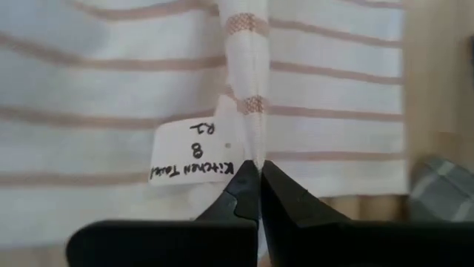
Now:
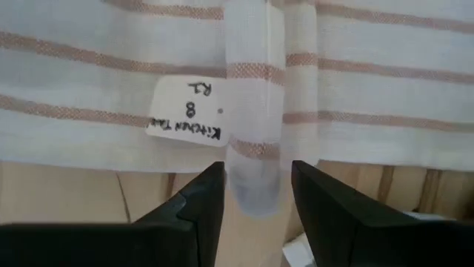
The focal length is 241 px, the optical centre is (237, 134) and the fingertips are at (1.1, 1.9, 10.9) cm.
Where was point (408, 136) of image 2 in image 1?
[342, 168]
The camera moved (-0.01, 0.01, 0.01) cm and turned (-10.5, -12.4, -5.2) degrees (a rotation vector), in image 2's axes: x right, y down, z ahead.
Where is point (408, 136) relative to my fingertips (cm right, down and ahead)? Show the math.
Match in image 1: (342, 168)
Lens distortion: small
Without the rotation = (342, 168) rotated by (10.5, 12.4, 5.2) degrees = (408, 138)
Parallax in y = 138 − 136 = 2 px, too small to triangulate
Depth by eye ≈ 16.0 cm
Right of the camera ≈ 11.5 cm
Down from the camera ≈ 0.1 cm
Offset = (right, down, depth) − fingertips = (11.5, 0.1, 16.0) − (1.1, 1.9, 10.9) = (10.4, -1.8, 5.1) cm
Would closing now pinch that exact spot? no
